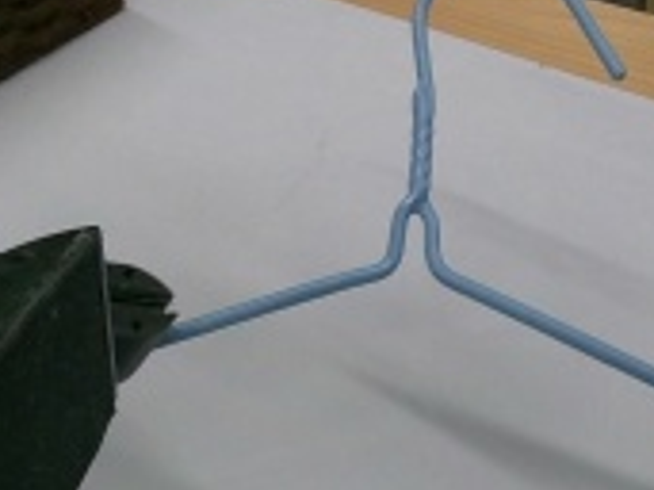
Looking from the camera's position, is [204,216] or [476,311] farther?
[204,216]

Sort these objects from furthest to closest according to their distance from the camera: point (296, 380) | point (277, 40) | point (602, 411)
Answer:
point (277, 40) → point (296, 380) → point (602, 411)

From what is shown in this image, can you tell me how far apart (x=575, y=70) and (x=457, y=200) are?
0.416 ft

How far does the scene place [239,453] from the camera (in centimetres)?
24.6

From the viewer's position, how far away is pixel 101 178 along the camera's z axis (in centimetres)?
34.8

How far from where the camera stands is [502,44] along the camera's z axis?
41.6cm

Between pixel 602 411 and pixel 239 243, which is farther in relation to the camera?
pixel 239 243

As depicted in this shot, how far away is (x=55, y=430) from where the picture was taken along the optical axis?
84 mm

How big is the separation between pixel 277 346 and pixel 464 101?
0.145 m

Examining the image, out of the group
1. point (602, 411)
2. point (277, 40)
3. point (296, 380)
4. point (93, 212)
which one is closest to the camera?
point (602, 411)

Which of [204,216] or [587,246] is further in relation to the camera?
[204,216]

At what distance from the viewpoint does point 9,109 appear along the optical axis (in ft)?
1.296

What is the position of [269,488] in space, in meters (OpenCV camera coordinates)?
(-0.016, 0.068, 0.237)

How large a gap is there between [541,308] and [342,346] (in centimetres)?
6.6

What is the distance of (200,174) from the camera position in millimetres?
342

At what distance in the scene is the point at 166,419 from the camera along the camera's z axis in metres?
0.257

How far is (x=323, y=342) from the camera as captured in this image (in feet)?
0.889

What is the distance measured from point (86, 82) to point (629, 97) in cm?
25.1

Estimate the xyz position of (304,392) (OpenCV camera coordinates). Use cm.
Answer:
(-0.7, 4.5, 25.8)

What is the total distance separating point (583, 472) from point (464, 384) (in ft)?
0.141

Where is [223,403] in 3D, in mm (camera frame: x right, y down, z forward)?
(-31, 49, 259)

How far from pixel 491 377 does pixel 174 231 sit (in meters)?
0.135

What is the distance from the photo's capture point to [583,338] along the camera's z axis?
0.254 meters
